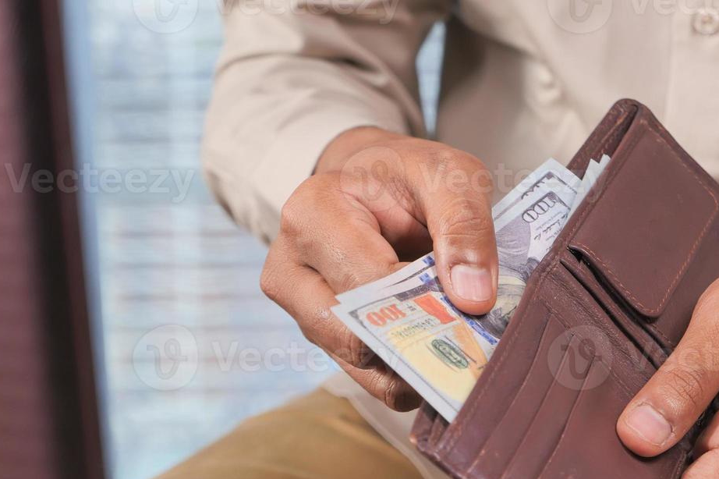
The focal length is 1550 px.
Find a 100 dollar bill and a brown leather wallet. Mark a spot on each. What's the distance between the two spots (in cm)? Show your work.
100 dollar bill: at (437, 321), depth ~ 68.6 cm
Brown leather wallet: at (597, 358), depth ~ 66.6 cm
Difference in the image plane ~ 7.1 cm
Depth difference = 68.6 - 66.6 = 2.0 cm
Distance = sqrt(difference in the image plane**2 + depth difference**2) = sqrt(7.1**2 + 2.0**2) = 7.4 cm
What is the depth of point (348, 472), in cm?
83.0
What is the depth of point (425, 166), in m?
0.73
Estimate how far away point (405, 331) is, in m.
0.68
